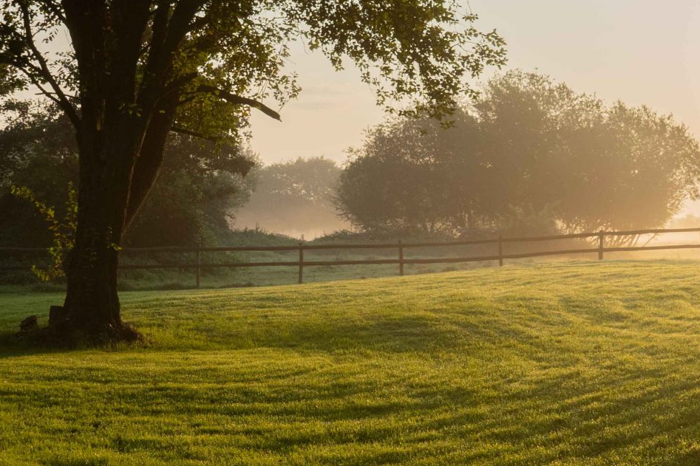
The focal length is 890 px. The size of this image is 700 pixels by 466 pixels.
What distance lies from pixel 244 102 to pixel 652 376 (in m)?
9.62

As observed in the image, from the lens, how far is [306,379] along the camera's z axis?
523 inches

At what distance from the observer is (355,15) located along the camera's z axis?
55.6 ft

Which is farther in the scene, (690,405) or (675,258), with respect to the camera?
(675,258)

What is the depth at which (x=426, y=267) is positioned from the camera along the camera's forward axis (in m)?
50.4

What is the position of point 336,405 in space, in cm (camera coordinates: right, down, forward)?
(-17, 226, 1177)

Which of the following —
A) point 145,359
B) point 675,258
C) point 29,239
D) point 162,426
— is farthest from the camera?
point 29,239

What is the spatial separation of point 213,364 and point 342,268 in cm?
3201

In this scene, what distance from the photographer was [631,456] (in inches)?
344

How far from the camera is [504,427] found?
33.8 feet

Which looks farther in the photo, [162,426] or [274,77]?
[274,77]

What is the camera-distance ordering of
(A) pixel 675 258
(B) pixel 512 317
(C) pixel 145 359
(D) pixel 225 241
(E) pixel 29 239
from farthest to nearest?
1. (D) pixel 225 241
2. (E) pixel 29 239
3. (A) pixel 675 258
4. (B) pixel 512 317
5. (C) pixel 145 359

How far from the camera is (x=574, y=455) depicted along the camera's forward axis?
9.02 meters

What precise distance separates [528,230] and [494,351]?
4055 cm

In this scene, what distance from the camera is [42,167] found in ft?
122

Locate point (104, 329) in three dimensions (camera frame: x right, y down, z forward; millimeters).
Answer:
(-4561, 1792, 16763)

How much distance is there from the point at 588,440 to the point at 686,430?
41.2 inches

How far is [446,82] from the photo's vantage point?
17236 millimetres

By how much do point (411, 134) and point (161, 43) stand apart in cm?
4879

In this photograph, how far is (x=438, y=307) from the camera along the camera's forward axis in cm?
1940

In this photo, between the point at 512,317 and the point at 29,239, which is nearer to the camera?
the point at 512,317

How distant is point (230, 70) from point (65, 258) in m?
5.29

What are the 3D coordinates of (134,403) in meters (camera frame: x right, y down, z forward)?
(-2.81, 2.23, 11.84)
